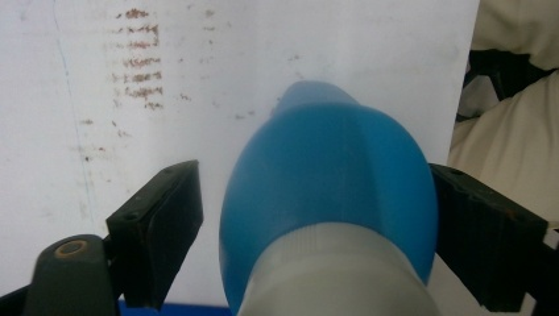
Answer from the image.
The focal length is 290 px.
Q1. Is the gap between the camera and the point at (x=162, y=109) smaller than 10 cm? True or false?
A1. False.

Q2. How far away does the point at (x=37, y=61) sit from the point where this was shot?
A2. 22.2 cm.

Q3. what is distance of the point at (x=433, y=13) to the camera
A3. 20.7 cm.

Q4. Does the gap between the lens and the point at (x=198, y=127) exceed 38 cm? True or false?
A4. False.

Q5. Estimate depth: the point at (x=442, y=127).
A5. 22.7 cm.

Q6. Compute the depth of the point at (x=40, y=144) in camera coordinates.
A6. 23.8 cm.

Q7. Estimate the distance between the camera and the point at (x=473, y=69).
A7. 66.1 cm.

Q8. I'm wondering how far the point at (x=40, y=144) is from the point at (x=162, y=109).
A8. 11.1 cm.

